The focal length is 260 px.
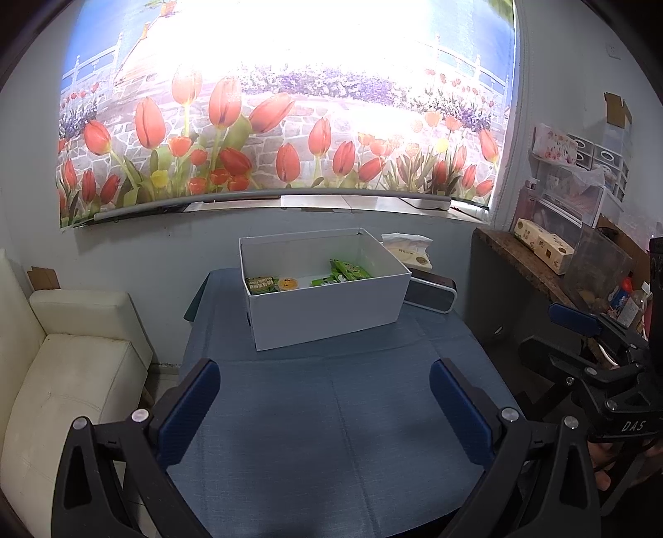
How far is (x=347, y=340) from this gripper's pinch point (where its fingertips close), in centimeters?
33.6

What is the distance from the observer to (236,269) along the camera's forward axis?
618mm

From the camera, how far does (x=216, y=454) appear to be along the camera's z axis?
25.6 centimetres

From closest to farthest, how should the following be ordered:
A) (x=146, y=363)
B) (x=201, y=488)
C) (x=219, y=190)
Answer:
(x=201, y=488) < (x=219, y=190) < (x=146, y=363)

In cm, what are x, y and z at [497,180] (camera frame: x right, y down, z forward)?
(61.6, -38.1, 71.6)

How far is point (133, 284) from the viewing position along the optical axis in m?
0.68

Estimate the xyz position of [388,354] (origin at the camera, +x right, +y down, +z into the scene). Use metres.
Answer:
(0.110, 0.123, 0.437)

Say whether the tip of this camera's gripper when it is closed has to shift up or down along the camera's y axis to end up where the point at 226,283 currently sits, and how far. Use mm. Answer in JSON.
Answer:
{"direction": "up", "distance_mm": 39}

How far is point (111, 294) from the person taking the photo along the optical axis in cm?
64.7

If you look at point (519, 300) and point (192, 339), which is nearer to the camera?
point (192, 339)

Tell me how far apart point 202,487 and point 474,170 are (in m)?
1.05

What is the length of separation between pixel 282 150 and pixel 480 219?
2.385ft

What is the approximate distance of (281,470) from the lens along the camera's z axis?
255 millimetres

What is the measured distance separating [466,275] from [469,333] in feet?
1.64

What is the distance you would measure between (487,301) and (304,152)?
1015mm

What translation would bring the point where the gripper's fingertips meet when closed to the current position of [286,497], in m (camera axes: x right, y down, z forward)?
(-0.048, 0.220, 0.094)

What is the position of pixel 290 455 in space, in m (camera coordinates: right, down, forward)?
(-0.048, 0.219, 0.275)

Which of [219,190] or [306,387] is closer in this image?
[306,387]

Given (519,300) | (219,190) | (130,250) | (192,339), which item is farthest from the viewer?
(519,300)

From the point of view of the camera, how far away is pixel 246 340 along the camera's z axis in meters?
0.43

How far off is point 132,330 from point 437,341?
95.4cm

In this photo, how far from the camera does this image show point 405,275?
43.7cm

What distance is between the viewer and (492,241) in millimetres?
696

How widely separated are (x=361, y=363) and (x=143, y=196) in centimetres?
64.5

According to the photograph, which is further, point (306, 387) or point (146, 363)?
point (146, 363)

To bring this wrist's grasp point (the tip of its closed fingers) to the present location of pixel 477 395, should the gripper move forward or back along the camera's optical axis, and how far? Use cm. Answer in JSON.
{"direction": "back", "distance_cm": 5.8}

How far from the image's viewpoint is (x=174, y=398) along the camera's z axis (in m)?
0.07
